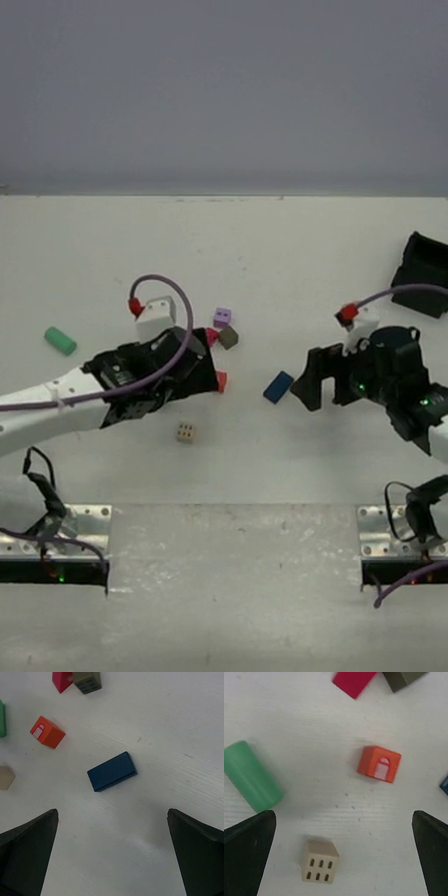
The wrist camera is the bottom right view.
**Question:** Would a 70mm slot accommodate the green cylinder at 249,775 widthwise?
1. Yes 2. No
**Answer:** 1

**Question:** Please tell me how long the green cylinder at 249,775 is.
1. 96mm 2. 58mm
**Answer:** 2

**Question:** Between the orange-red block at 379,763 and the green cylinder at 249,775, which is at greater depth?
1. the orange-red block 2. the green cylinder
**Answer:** 1

